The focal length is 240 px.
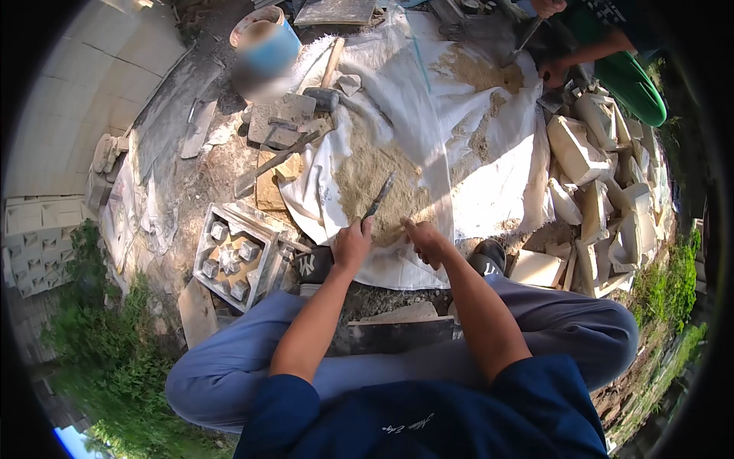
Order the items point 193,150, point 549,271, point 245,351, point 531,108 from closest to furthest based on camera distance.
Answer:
point 245,351 < point 531,108 < point 549,271 < point 193,150

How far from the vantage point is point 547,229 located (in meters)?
0.589

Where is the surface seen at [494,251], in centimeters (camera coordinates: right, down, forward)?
(36.1, 3.8, 57.1)

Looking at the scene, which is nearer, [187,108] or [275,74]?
[275,74]

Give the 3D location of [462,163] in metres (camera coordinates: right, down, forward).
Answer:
(0.275, -0.204, 0.583)

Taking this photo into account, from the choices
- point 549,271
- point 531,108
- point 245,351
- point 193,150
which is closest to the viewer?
point 245,351

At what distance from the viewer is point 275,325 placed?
438mm

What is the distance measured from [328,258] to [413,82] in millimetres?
557

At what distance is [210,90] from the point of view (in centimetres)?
67.0

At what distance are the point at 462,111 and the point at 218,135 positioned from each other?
2.619 ft

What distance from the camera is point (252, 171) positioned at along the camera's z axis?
63.3 cm

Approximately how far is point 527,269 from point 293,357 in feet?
2.147

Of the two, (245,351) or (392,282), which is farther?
(392,282)

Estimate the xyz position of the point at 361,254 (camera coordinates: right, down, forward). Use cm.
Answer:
(-0.1, 3.8, 52.3)

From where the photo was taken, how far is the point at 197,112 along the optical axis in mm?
672

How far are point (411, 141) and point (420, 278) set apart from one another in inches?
14.35

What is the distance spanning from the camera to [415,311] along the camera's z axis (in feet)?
1.882

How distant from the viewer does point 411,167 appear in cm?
60.9

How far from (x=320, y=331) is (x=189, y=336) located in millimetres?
615

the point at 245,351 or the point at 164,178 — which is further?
the point at 164,178

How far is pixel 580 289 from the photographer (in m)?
0.555

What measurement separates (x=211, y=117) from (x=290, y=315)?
0.760 m

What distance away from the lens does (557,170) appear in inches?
19.92
